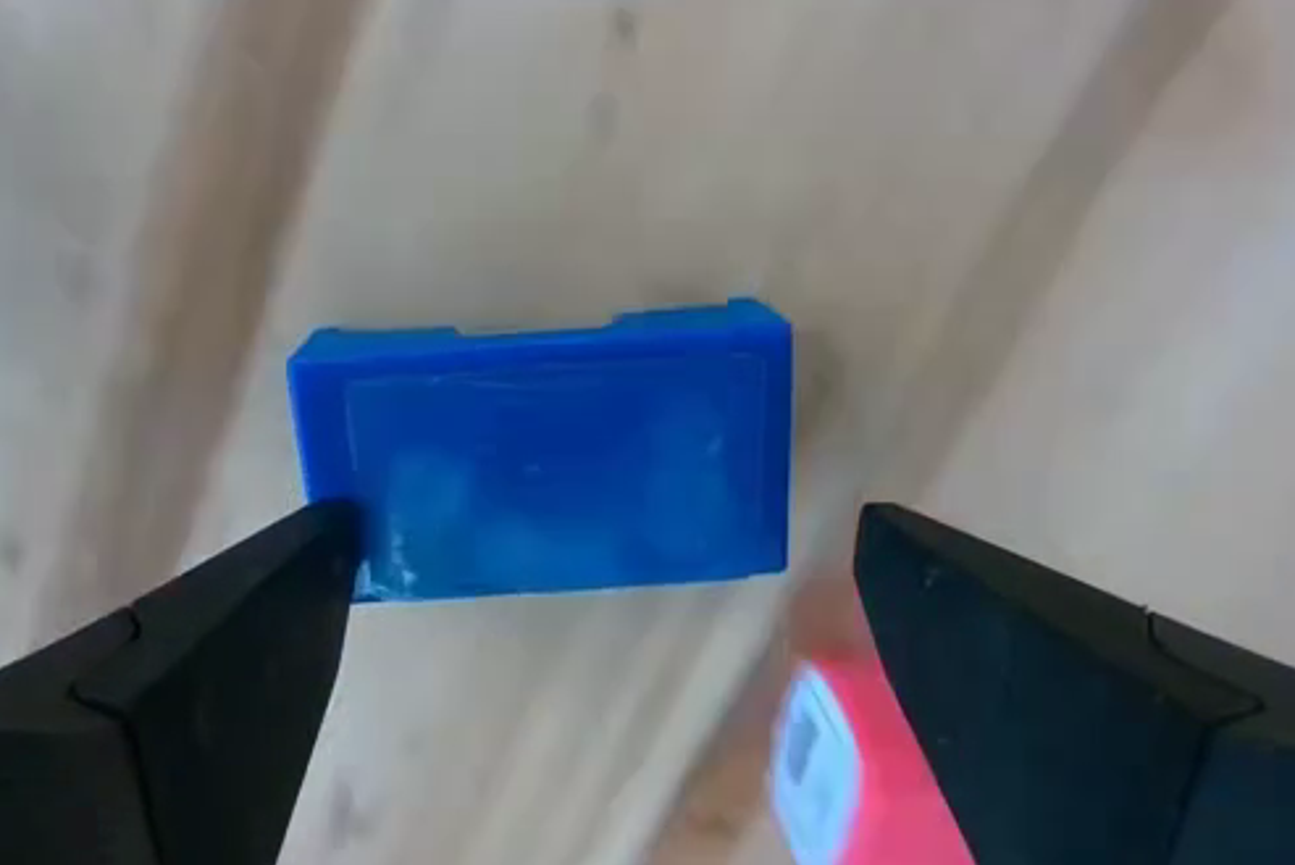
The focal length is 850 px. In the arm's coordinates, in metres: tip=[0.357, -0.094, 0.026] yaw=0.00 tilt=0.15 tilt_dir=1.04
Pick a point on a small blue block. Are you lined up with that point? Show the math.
Small blue block: pixel (560, 461)
Spot straight below the gripper: (601, 550)
Offset right in the image ≈ -0.005 m
Offset up in the image ≈ 0.013 m
Image right, in the arm's axes = (cos(yaw), sin(yaw)) = (cos(0.00), sin(0.00)) = (1.000, 0.000)
Image up, in the arm's axes = (-sin(yaw), cos(yaw)) = (0.000, 1.000)
Move = offset right · image right + offset up · image up = -0.005 · (1.000, 0.000) + 0.013 · (0.000, 1.000) = (-0.005, 0.013) m
New position = tip + move = (0.357, -0.094) + (-0.005, 0.013) = (0.352, -0.081) m
Length of the move = √((-0.005)² + 0.013²) = 0.014 m
Lined up (within 0.02 m)? 0.014 < 0.02, so yes
